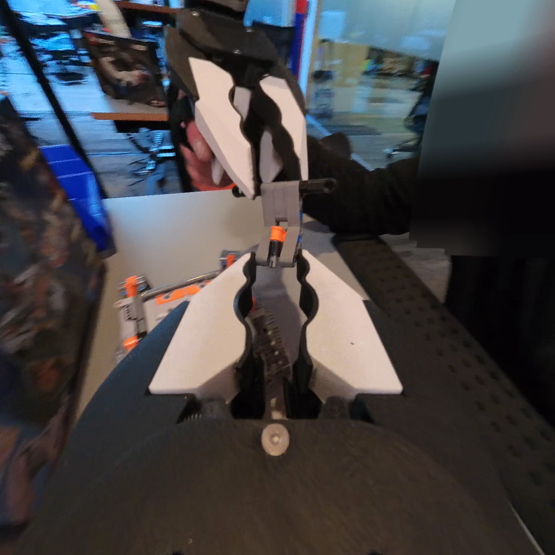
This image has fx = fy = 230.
the tracked model located at (168,297) distance from lens: 8 inches
the table located at (180,228) camera range: 18 inches
farther one between the spot at (155,139) and the spot at (363,56): The spot at (363,56)
